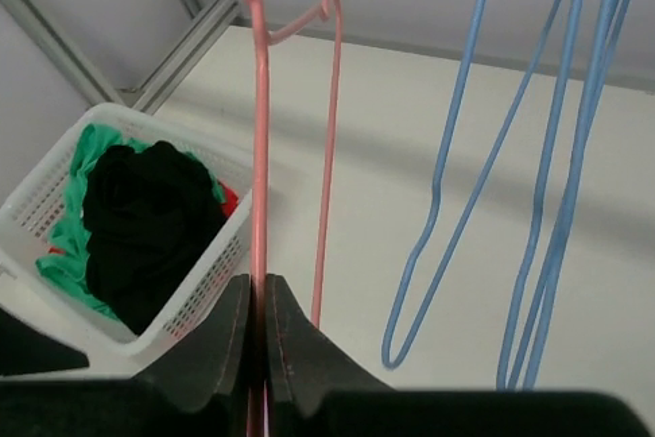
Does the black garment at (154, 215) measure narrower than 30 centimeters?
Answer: Yes
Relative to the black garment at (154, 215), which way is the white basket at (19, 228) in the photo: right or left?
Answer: Left
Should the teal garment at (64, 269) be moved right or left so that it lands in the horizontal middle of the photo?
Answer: Right
